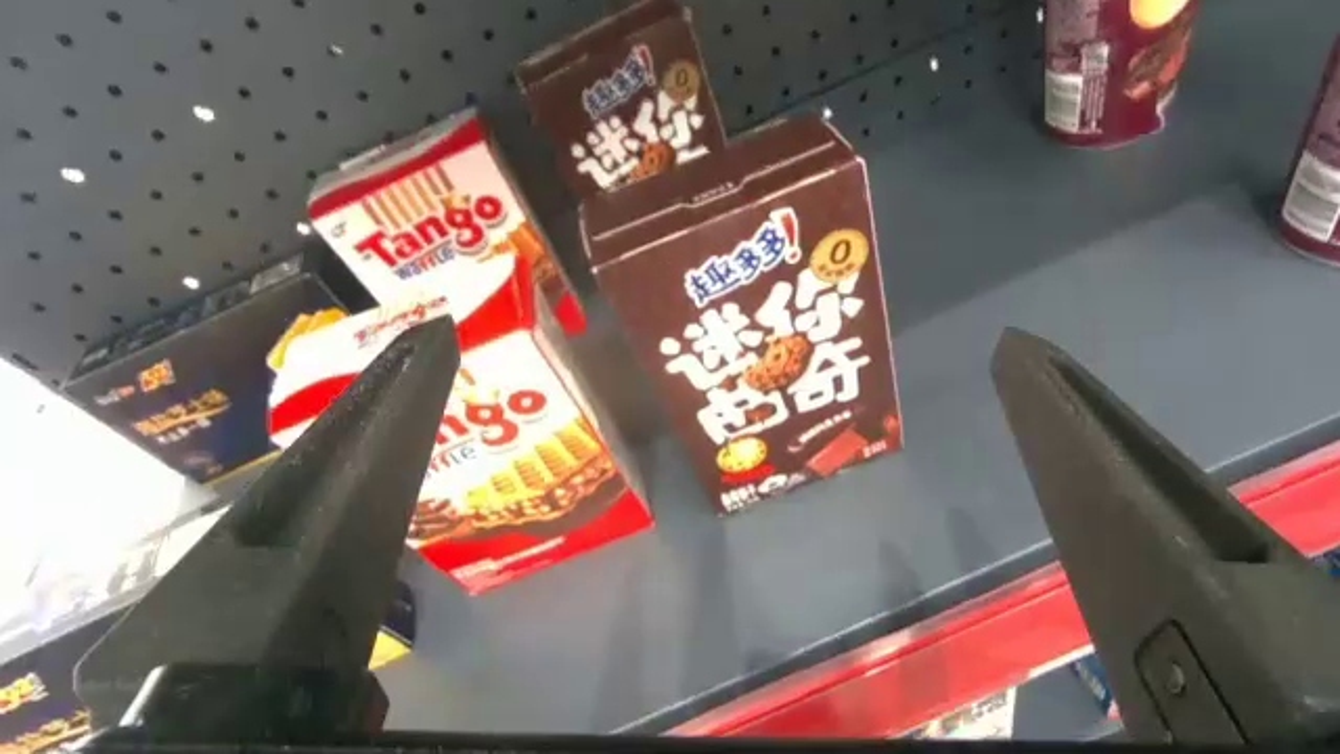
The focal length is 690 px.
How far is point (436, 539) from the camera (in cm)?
29.7
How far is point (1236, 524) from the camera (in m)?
0.080
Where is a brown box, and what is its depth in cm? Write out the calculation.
Location: (733, 254)
Edge pixels: (644, 362), (877, 269)
Size in pixels = sqrt((877 - 644)^2 + (362 - 269)^2) = 251 px
True size: about 8.7 cm
Distance = focal length * true size / size in pixels = 690 * 8.7 / 251 = 23.9 cm
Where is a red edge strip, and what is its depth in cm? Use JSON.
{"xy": [970, 652], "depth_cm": 26.3}
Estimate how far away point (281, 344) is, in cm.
39.3
